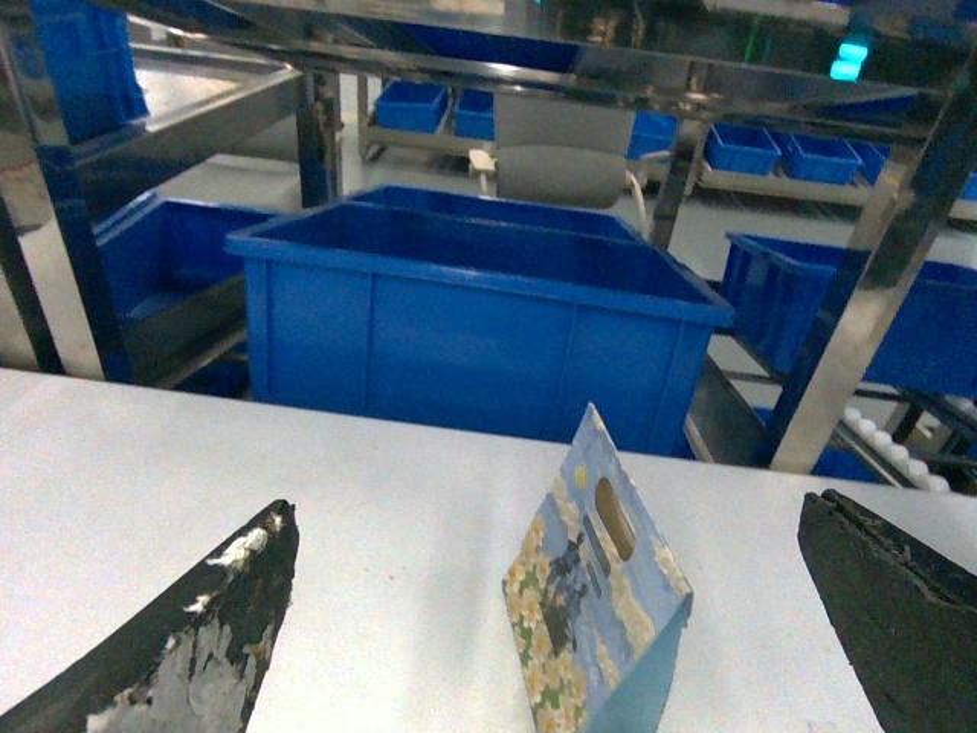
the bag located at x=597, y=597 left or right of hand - right
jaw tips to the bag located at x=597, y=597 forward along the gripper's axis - 13.1 centimetres
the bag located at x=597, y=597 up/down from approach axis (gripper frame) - 17.6 centimetres down
